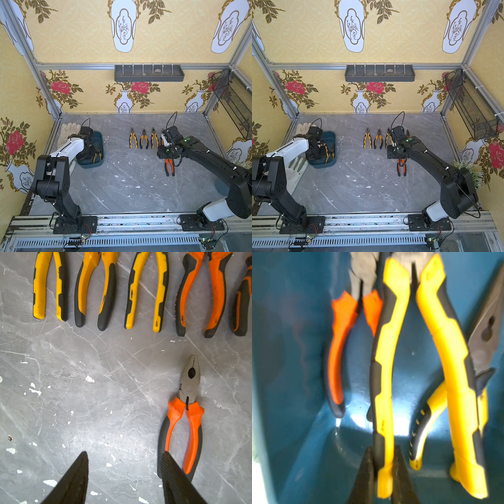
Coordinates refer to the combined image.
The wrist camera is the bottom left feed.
I wonder if the grey table at x=46, y=383 is further away from the camera than the point at x=105, y=290. (Y/N) Answer: Y
Can you tell how far the point at x=245, y=336 is from the camera? Use a full sentence. Answer: Seen from the camera, the point at x=245, y=336 lies at a depth of 187mm.
Based on this photo, what's the distance between the point at x=54, y=319 and the grey table at x=46, y=383? Use a full sentence. Answer: The vector from the point at x=54, y=319 to the grey table at x=46, y=383 has a length of 96mm.
which of the point at x=77, y=295 and the point at x=35, y=350 does the camera see from farther away
Use a full sentence. Answer: Between the point at x=77, y=295 and the point at x=35, y=350, the object deeper in the scene is the point at x=35, y=350.
Range to the point at x=54, y=319? Use a full sentence. Answer: The distance from the camera to the point at x=54, y=319 is 222mm.
Where along the depth axis is the point at x=111, y=341, counting from the camera? Use a full sentence. Answer: The point at x=111, y=341 sits 211mm from the camera.
